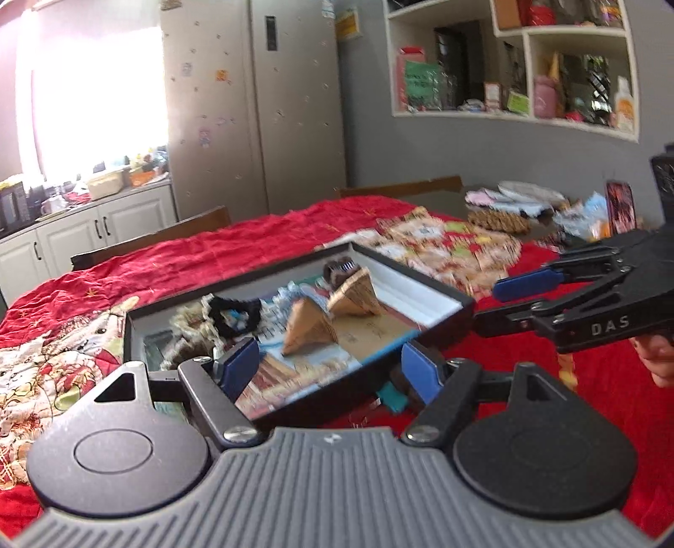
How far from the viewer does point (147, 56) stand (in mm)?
1477

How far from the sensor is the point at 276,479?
4.7cm

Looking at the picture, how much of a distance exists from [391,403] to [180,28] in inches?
62.02

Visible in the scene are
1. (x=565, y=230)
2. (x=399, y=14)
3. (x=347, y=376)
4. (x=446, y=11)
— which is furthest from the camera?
(x=399, y=14)

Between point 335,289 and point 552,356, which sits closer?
point 552,356

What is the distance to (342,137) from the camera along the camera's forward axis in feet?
5.213

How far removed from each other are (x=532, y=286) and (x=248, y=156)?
4.632ft

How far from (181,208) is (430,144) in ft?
3.729

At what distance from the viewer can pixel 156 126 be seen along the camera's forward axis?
5.537 ft

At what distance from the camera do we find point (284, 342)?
0.911 feet

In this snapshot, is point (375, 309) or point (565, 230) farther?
point (565, 230)

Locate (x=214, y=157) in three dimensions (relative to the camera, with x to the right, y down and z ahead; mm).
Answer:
(-548, -507, 1300)

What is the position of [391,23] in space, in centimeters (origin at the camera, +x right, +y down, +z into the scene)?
(26.7, -114.2, 112.3)

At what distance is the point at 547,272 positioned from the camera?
0.193m

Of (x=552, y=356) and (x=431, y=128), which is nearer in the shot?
(x=552, y=356)

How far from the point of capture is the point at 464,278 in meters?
0.399

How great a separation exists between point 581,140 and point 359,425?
96.6 cm

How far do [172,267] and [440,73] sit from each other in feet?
4.228

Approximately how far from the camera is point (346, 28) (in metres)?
1.357

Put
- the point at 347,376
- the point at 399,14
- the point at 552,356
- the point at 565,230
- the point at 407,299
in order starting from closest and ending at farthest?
the point at 347,376, the point at 552,356, the point at 407,299, the point at 565,230, the point at 399,14

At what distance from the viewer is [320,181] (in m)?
1.615

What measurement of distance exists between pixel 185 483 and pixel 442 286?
0.312 meters

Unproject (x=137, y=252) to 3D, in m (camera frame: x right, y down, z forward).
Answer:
(-0.399, -0.032, 0.545)
